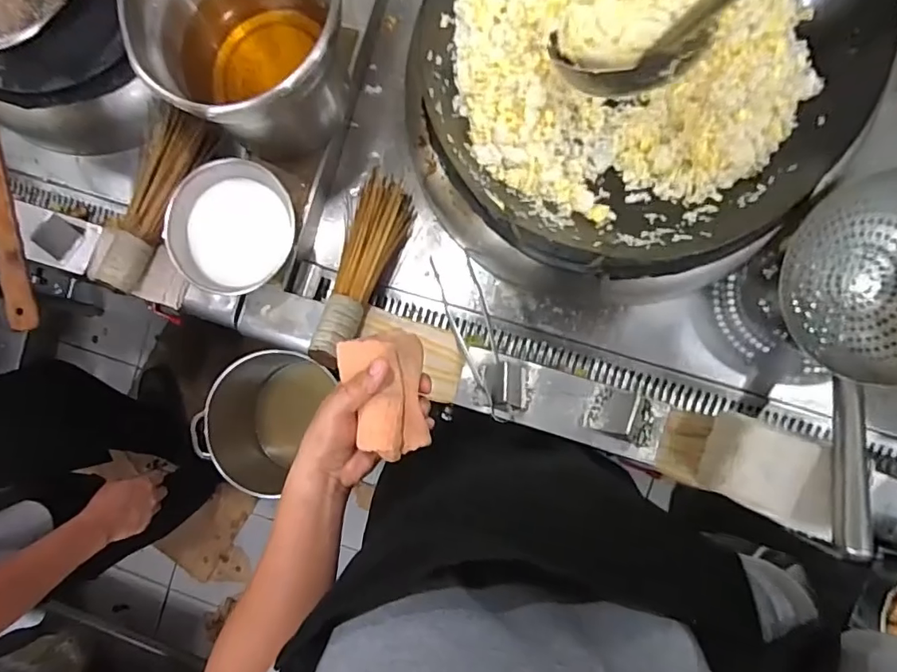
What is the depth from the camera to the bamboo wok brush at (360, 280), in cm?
71.4
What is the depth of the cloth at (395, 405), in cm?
46.0
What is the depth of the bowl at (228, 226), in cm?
70.1
